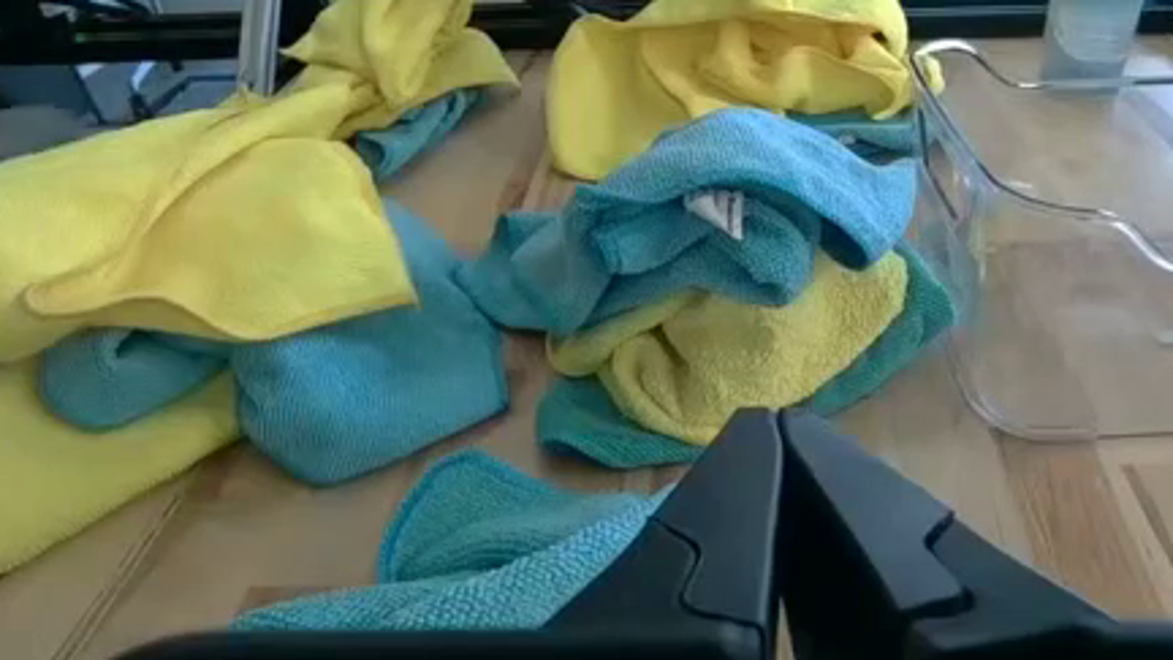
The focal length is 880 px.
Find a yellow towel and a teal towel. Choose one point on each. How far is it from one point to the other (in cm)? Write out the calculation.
Yellow towel: at (699, 357), depth ≈ 33.6 cm
Teal towel: at (590, 262), depth ≈ 31.3 cm
Difference across the image ≈ 5.2 cm
Depth difference = 33.6 - 31.3 = 2.3 cm
Distance = √(difference across the image² + depth difference²) = √(5.2² + 2.3²) = 5.7 cm
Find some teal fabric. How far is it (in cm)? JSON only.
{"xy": [585, 427], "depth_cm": 34.2}
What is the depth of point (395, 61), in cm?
55.0
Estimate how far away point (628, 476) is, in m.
0.333
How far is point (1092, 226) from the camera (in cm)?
47.5
